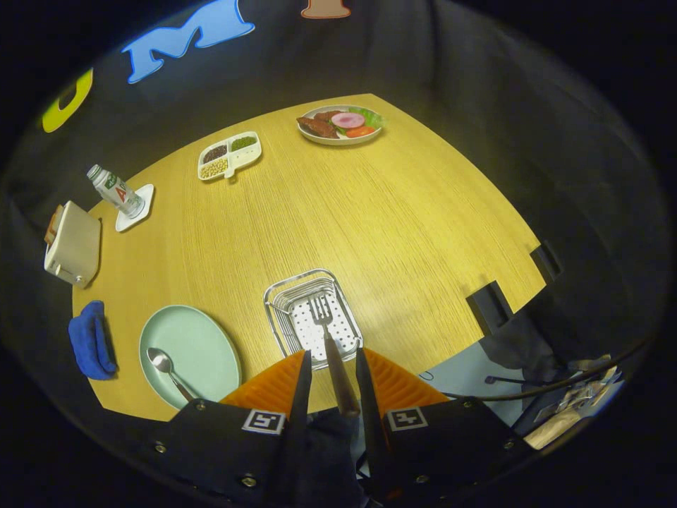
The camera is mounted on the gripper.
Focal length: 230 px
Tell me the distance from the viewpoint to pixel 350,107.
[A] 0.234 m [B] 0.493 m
B
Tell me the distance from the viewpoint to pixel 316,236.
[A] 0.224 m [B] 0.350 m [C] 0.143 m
B
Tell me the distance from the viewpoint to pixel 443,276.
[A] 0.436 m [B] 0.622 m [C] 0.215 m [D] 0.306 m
D
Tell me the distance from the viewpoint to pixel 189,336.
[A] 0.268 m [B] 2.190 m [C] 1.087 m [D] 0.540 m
A
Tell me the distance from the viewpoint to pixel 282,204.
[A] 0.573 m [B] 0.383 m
B
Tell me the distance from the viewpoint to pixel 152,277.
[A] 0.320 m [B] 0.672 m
A
